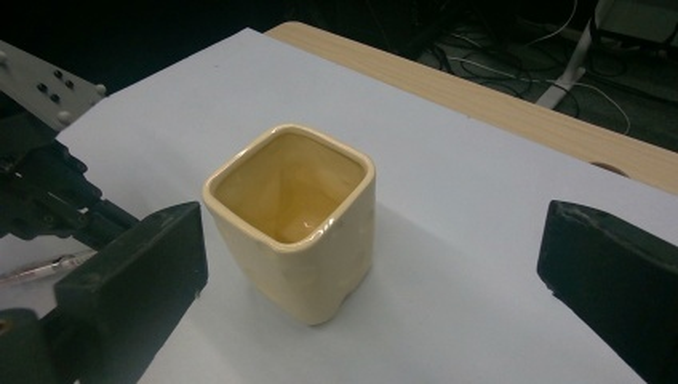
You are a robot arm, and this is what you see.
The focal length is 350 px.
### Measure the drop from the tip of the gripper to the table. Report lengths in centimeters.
16.3 centimeters

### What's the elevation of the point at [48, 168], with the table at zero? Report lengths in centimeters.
10.1 centimeters

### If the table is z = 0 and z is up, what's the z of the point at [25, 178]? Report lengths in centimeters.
10.7 centimeters

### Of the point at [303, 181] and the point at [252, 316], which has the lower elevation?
the point at [252, 316]

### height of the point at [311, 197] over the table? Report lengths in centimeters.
4.8 centimeters

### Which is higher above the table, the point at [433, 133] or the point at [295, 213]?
the point at [295, 213]

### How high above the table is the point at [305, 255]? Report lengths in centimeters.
10.3 centimeters

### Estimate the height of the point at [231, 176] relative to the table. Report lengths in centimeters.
10.3 centimeters

